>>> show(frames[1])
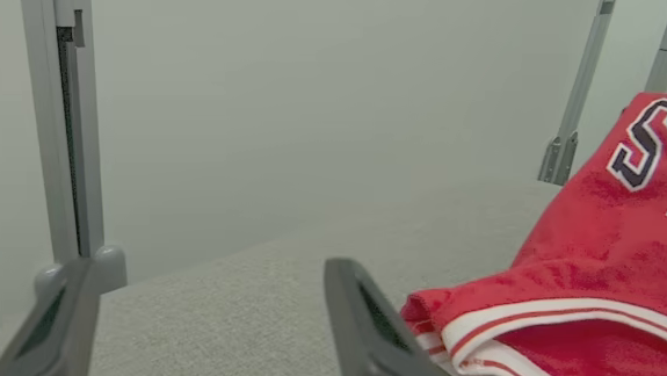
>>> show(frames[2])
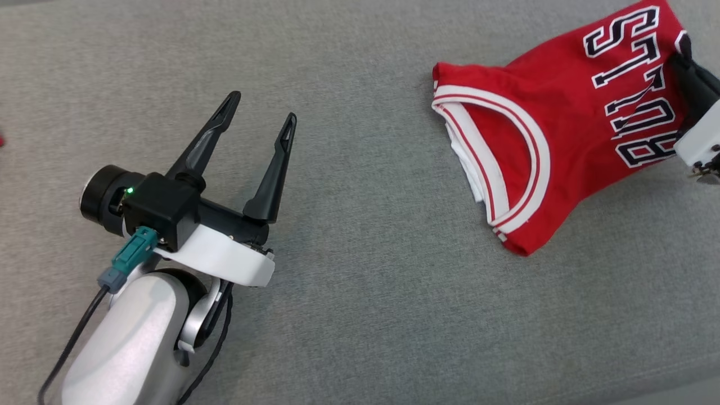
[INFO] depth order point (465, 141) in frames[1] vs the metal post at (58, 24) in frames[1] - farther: point (465, 141) in frames[1]
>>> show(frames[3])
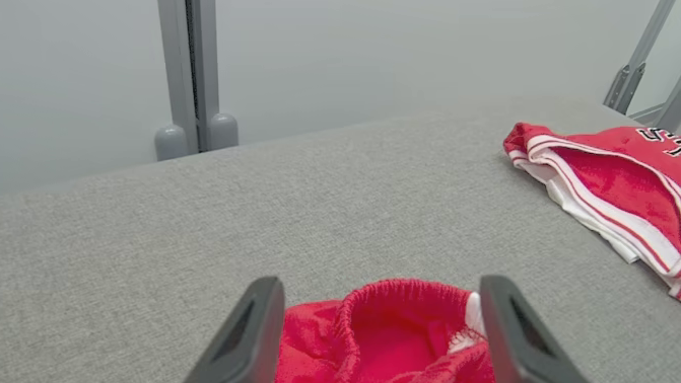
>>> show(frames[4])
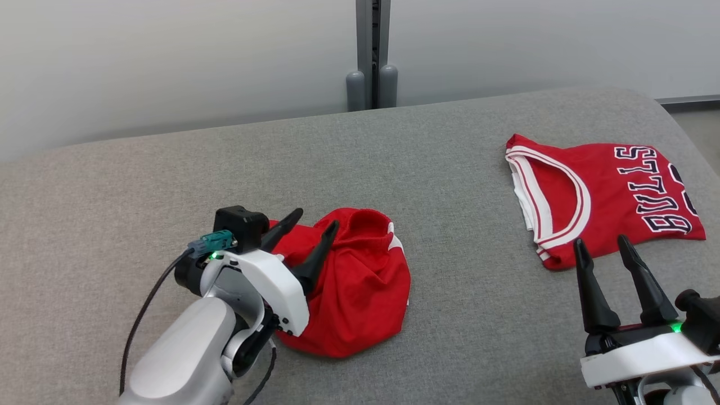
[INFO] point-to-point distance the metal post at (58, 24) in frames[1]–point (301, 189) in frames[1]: 404 millimeters
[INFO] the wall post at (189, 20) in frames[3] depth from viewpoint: 637 millimeters
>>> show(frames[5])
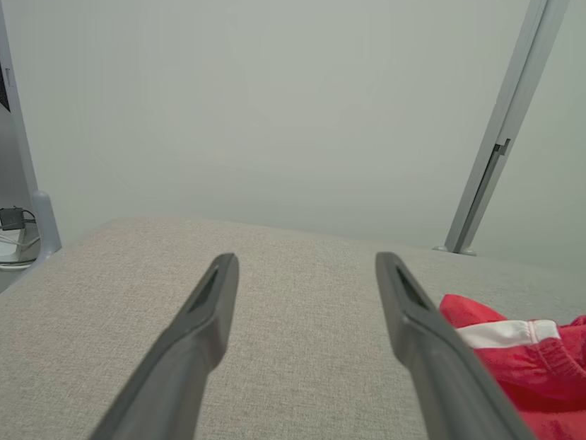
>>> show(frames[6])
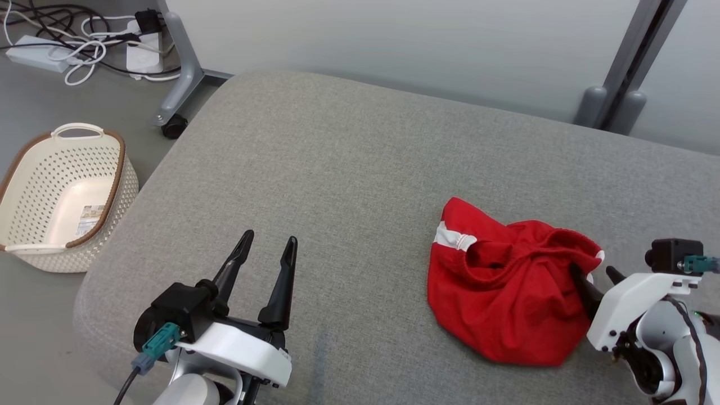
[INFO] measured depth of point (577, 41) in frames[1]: 1181 millimeters
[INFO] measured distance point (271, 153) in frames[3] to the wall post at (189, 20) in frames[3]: 302 millimeters
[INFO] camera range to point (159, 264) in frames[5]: 397 millimeters
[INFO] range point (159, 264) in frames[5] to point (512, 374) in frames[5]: 351 millimeters
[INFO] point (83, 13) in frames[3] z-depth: 546 millimeters
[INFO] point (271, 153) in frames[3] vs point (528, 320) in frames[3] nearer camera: point (528, 320) in frames[3]
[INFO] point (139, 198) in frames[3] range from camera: 345 millimeters
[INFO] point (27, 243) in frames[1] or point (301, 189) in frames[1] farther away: point (301, 189) in frames[1]
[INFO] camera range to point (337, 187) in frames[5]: 764 millimeters
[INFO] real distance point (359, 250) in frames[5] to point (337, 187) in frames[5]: 314 millimeters
